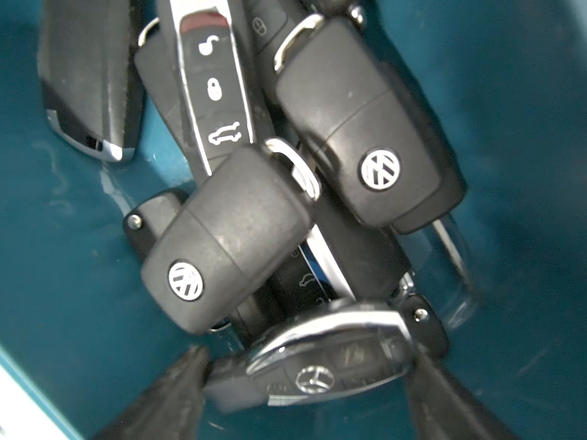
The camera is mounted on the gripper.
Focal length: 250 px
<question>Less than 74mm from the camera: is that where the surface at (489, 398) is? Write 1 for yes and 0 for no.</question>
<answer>0</answer>
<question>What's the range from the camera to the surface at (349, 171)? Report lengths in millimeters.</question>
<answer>Around 80mm.</answer>
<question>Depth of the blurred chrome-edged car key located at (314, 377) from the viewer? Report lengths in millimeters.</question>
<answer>That's 80mm.</answer>
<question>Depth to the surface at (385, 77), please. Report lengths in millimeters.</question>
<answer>About 75mm from the camera.</answer>
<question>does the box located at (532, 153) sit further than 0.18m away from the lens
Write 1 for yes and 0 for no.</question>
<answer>0</answer>
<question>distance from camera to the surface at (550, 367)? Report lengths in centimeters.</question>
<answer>It's roughly 8.4cm from the lens.</answer>
